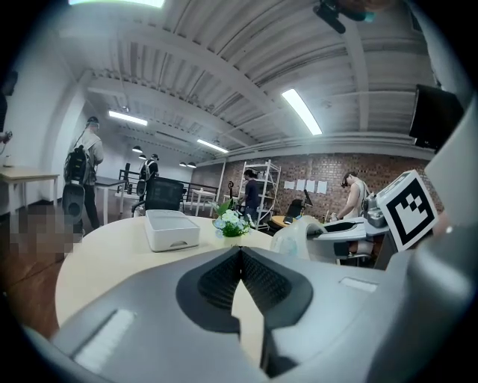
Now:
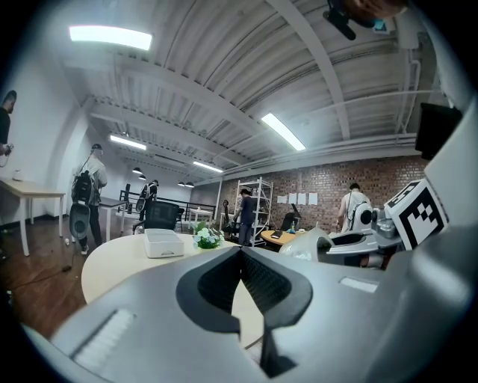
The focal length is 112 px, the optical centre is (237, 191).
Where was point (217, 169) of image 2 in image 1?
[222, 149]
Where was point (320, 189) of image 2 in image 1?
[330, 178]
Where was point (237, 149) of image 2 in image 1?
[245, 129]
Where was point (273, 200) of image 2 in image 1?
[280, 185]
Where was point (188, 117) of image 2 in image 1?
[195, 90]
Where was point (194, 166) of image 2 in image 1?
[197, 145]
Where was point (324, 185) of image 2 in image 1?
[335, 174]
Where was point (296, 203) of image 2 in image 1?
[304, 190]
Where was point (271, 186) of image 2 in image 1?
[279, 170]
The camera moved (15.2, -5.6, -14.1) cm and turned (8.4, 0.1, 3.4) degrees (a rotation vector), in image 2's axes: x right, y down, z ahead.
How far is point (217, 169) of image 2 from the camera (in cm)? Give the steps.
Match in image 1: (222, 149)
Lens distortion: small
Without the rotation = (222, 149) rotated by (-8.4, -0.1, -3.4) degrees = (221, 168)
Disparity in x = 221 - 217 = 4 px, too small to triangulate
Depth ~ 418.2 cm
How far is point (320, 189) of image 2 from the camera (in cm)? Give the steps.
Match in image 1: (330, 178)
Lens distortion: too large to triangulate
Depth ~ 232.1 cm
